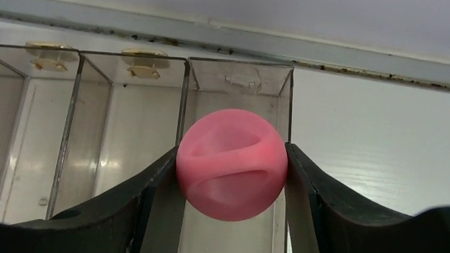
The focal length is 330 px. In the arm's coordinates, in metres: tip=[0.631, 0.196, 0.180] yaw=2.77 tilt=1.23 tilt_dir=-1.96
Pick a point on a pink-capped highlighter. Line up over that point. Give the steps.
Pink-capped highlighter: pixel (232, 160)
Spot straight below the gripper: (235, 151)
Gap right in the picture: about -0.002 m
Gap up in the picture: about -0.011 m
Picture right, in the arm's axes = (cos(yaw), sin(yaw)) = (cos(2.77), sin(2.77)) = (-0.932, 0.363)
Picture up, in the arm's axes = (-sin(yaw), cos(yaw)) = (-0.363, -0.932)
Move = gap right * picture right + gap up * picture up = -0.002 * (-0.932, 0.363) + (-0.011) * (-0.363, -0.932) = (0.006, 0.010) m
New position = tip + move = (0.631, 0.196) + (0.006, 0.010) = (0.637, 0.206) m
Distance to move = sqrt(0.006^2 + 0.010^2) = 0.012 m
Already lined up (within 0.02 m)? 0.012 < 0.02, so yes
